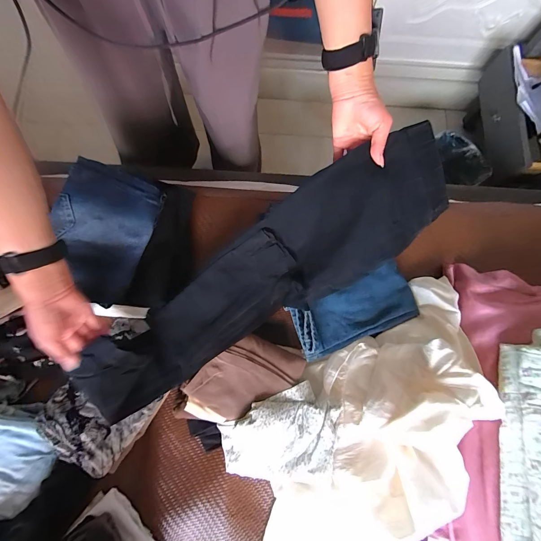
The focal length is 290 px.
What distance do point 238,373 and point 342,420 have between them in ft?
0.658

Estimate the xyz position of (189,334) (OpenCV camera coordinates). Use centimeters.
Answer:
(-15.0, 11.9, 53.4)

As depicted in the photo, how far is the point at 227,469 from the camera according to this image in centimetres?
52.7

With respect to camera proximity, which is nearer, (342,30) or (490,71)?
(342,30)

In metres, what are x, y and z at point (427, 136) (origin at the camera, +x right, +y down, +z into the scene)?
(0.218, -0.186, 0.398)

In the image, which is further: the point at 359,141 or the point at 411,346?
the point at 411,346

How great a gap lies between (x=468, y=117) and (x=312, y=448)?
1211mm

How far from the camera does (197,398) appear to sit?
52.4 cm

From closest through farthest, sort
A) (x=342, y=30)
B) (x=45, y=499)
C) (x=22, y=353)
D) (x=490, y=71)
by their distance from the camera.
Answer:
(x=342, y=30) < (x=45, y=499) < (x=22, y=353) < (x=490, y=71)

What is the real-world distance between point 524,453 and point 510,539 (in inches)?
5.25

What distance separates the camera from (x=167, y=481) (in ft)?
1.782

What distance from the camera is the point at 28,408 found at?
21.71 inches

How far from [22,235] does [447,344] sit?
63.6 cm

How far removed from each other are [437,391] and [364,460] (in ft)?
0.532

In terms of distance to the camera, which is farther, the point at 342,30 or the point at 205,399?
the point at 205,399

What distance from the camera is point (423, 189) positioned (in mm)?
424

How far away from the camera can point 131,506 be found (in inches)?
20.87

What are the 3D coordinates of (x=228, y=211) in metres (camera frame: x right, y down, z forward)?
(-0.098, -0.136, 0.663)

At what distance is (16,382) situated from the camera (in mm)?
559

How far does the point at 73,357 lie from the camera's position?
0.410 metres

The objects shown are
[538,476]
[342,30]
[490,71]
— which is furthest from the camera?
[490,71]

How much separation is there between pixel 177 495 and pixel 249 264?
45.4cm

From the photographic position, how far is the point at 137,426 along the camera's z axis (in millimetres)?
542
